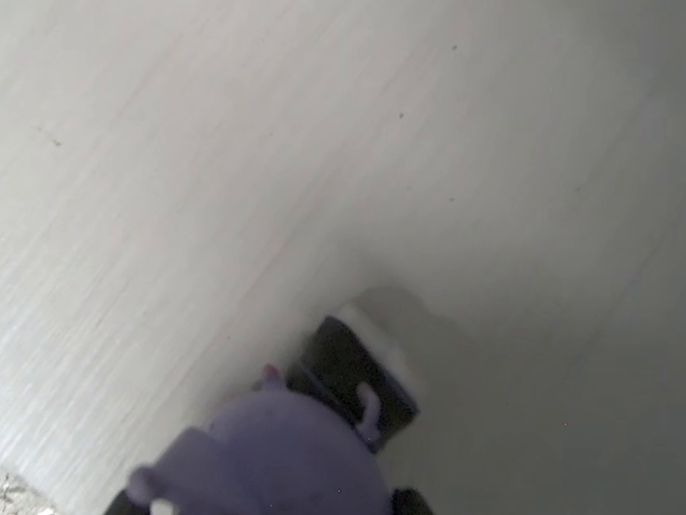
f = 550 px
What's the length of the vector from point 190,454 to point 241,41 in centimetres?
Somewhere around 7.3 cm.
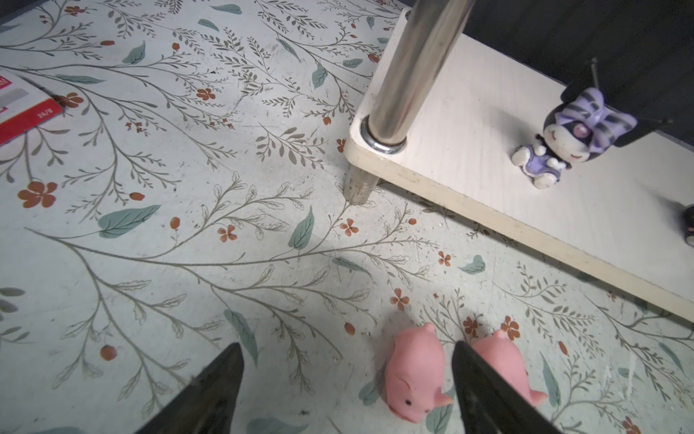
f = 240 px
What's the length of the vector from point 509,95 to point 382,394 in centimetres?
Somewhere around 24.5 cm.
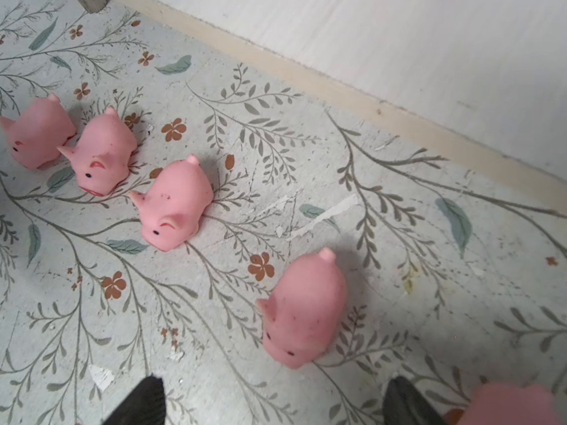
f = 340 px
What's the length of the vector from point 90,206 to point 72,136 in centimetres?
Somewhere around 5.8 cm.
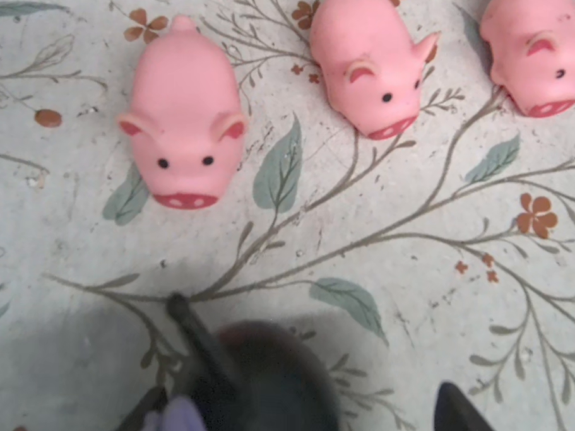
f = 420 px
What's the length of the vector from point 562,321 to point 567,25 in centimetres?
Somewhere around 9.0 cm.
